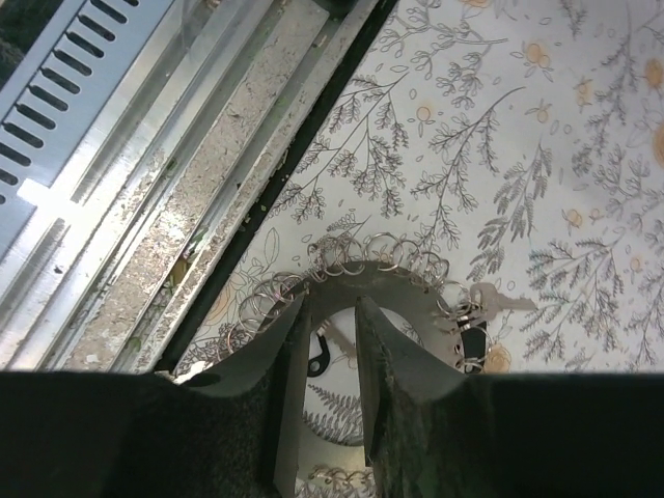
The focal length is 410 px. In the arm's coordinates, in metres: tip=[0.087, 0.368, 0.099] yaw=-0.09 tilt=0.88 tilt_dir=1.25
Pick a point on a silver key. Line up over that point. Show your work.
Silver key: at (496, 301)
Where the gripper would land: (295, 283)
Error right in the image: about 0.135 m
Error up in the image: about -0.017 m
Image right, in the arm's axes = (cos(yaw), sin(yaw)) = (cos(-0.09), sin(-0.09)) = (0.996, -0.090)
Image up, in the arm's axes = (-sin(yaw), cos(yaw)) = (0.090, 0.996)
Move = error right * image right + error up * image up = 0.135 * (0.996, -0.090) + (-0.017) * (0.090, 0.996) = (0.133, -0.029) m
New position = tip + move = (0.087, 0.368) + (0.133, -0.029) = (0.220, 0.339) m
Distance to move = sqrt(0.133^2 + (-0.029)^2) = 0.136 m
Lined up to begin with (within 0.02 m)? 0.136 >= 0.02, so no
